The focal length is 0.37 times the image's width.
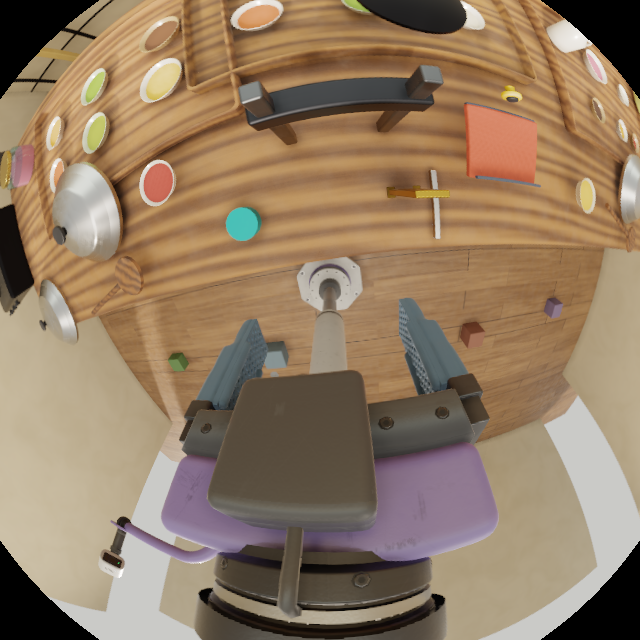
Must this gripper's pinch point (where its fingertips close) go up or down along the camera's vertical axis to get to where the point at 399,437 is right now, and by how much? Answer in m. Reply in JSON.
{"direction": "down", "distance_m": 0.029}

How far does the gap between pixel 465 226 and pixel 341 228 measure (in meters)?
0.285

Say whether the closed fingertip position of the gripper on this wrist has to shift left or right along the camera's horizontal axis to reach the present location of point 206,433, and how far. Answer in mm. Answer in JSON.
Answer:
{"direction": "left", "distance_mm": 46}

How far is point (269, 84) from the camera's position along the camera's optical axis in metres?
0.289

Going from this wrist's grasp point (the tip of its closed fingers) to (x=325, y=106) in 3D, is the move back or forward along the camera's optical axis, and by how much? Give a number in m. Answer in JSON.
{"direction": "forward", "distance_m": 0.030}

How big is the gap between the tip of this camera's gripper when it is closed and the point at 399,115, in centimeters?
33.3

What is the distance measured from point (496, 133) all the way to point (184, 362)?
216.3 centimetres

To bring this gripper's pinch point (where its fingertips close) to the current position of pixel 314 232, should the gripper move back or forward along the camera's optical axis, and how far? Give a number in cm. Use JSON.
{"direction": "forward", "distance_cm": 30.2}

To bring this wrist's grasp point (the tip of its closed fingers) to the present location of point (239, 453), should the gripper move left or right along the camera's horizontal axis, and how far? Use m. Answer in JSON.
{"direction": "left", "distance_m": 0.022}

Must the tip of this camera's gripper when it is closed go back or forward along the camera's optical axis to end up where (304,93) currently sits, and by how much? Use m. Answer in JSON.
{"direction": "forward", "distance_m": 0.019}

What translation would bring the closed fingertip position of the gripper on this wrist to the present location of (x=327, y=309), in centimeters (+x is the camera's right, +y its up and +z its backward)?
(2.3, 4.6, -76.6)

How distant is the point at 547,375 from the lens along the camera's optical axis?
1746mm

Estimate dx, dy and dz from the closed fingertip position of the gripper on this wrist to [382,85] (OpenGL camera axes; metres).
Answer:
(0.066, 0.274, -0.007)

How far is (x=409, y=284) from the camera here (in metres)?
1.328

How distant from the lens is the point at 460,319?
143.3cm

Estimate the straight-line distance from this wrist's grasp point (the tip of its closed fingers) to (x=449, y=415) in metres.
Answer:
0.107

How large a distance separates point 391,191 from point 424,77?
26.8cm

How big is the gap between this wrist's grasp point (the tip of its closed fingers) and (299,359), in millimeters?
1540

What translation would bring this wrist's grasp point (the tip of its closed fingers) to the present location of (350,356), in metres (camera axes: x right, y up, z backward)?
(0.209, -0.254, -1.472)

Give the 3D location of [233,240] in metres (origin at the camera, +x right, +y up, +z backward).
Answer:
(-0.191, 0.175, -0.473)
